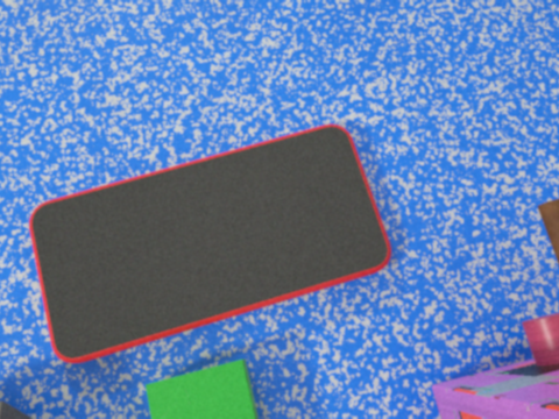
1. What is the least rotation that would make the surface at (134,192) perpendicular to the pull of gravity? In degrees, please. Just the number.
0
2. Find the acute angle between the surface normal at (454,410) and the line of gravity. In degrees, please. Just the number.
90
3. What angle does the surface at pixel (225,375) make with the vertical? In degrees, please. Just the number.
90
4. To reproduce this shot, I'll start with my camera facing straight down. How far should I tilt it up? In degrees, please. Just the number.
15
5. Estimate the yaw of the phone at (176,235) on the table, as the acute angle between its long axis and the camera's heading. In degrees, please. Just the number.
72
